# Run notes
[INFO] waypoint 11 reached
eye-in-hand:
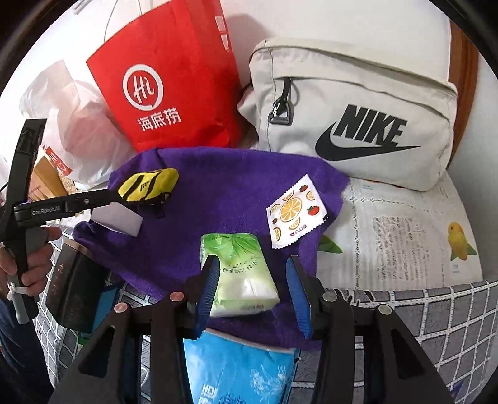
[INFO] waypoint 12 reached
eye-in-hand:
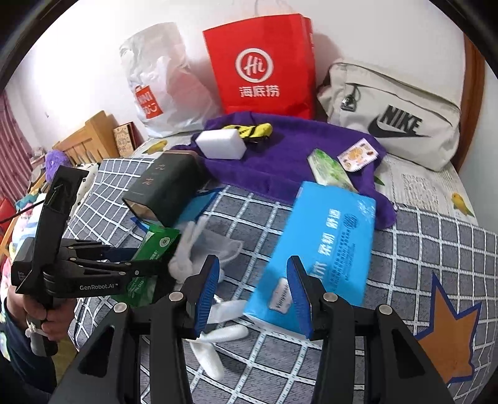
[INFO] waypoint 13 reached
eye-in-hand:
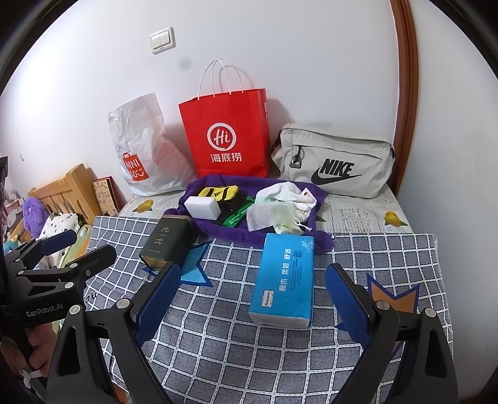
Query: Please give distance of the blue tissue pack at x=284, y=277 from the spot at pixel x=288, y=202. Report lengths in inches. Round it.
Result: 8
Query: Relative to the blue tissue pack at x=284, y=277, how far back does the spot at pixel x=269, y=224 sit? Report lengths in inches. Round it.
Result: 4
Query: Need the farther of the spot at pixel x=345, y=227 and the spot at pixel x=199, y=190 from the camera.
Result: spot at pixel x=199, y=190
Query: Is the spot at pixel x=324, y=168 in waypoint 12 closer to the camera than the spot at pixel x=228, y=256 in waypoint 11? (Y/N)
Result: N.
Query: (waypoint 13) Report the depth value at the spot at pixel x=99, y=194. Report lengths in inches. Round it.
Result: 31
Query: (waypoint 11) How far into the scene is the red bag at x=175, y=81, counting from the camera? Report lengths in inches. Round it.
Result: 8
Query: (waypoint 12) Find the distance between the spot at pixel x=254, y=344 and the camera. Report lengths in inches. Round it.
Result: 6
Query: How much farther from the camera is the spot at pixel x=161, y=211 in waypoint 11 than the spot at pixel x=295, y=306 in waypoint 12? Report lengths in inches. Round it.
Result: 6
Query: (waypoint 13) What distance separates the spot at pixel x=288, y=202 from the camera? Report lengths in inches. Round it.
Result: 17
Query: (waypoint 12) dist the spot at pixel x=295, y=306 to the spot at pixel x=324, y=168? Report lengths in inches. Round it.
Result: 8
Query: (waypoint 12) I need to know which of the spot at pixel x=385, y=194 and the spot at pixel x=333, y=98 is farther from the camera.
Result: spot at pixel x=333, y=98
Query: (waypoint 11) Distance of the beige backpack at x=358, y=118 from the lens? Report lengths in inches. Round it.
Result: 7
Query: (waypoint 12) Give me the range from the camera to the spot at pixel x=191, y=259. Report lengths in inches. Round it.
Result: 9
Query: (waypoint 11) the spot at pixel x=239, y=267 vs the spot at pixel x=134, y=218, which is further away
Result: spot at pixel x=134, y=218
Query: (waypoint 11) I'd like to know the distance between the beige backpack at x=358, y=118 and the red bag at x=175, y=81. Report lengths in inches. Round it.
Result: 10
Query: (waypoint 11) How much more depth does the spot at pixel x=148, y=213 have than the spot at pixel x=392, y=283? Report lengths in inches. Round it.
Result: 4
